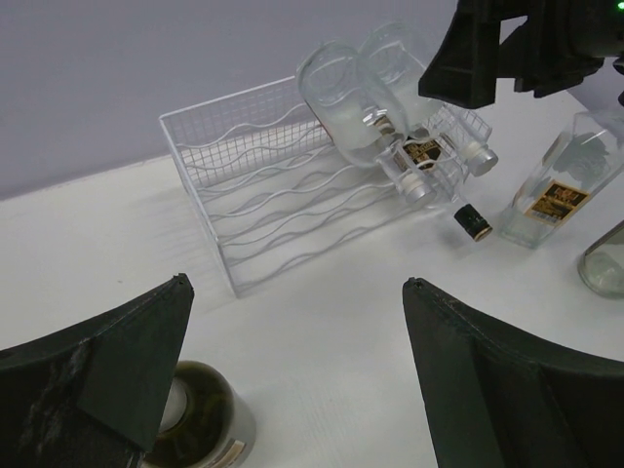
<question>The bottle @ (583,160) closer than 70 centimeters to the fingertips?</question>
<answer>Yes.</answer>
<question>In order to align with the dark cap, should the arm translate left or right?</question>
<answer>right</answer>
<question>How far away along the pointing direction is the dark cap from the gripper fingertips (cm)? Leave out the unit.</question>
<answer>26.3</answer>
